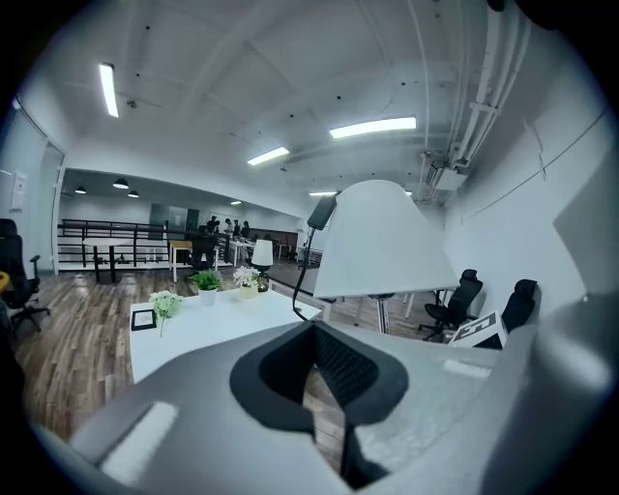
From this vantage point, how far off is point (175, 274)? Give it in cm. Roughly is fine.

Around 221 centimeters.

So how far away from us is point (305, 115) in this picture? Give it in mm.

Around 2205 millimeters.

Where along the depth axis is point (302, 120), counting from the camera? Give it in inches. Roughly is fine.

Around 92 inches.

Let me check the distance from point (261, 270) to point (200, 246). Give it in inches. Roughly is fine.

Around 83 inches.

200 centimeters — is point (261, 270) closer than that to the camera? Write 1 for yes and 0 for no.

1

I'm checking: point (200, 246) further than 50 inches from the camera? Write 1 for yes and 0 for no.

1

